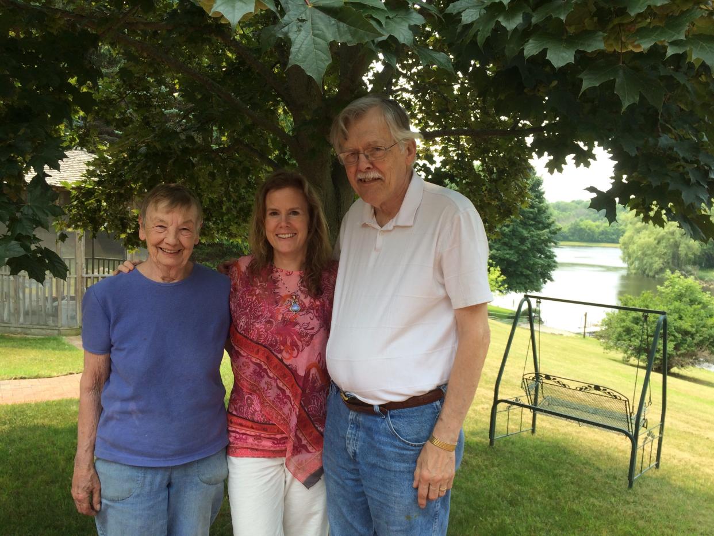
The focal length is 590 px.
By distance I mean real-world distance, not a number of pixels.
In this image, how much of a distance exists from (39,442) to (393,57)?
6.11 meters

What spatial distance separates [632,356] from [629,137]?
592 inches

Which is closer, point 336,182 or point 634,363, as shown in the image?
point 336,182

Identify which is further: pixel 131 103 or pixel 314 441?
pixel 131 103

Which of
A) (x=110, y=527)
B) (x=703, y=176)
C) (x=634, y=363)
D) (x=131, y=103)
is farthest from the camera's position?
(x=634, y=363)

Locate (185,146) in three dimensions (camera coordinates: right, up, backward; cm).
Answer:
(-129, 91, -447)

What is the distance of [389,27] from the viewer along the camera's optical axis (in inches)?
65.1

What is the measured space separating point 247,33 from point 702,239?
444 cm

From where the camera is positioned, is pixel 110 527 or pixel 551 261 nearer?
pixel 110 527

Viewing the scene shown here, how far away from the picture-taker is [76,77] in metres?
3.45

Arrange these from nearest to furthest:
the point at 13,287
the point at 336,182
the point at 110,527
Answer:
the point at 110,527 → the point at 336,182 → the point at 13,287

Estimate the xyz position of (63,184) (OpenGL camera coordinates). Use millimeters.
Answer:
(-2619, 747, -5305)

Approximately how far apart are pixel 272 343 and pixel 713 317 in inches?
686

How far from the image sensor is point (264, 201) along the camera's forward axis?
8.06 ft

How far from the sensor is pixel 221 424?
7.66 feet

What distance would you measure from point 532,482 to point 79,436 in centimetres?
474

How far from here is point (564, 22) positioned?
182 centimetres

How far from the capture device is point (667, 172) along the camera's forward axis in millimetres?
2715

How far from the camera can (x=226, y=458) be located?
2.37m

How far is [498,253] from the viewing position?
40.0 m

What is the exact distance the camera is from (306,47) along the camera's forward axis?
1482 millimetres

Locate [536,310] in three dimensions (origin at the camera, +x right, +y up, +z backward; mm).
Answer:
(2178, -512, -7207)

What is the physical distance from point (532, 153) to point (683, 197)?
2103mm
